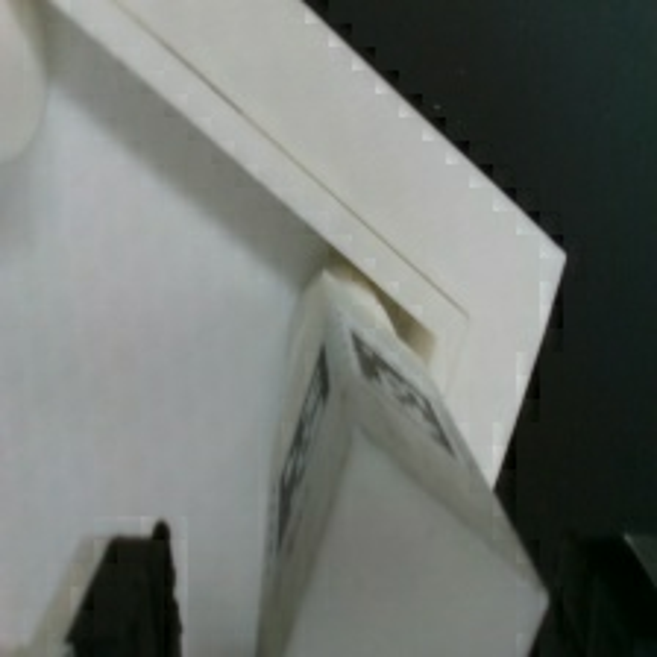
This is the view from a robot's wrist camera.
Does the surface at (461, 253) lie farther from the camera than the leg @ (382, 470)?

Yes.

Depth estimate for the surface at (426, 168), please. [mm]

The distance between the lens and the surface at (426, 168) is 123 mm.

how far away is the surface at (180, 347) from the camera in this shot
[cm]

The range from the camera to the surface at (180, 347) is 15.2 cm.

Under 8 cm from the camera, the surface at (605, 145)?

No.

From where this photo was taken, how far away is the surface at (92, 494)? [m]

The distance from the camera to the surface at (92, 494) is 0.156 m.

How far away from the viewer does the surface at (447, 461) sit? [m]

Seen from the camera, the surface at (447, 461) lies at a depth of 0.080 m.

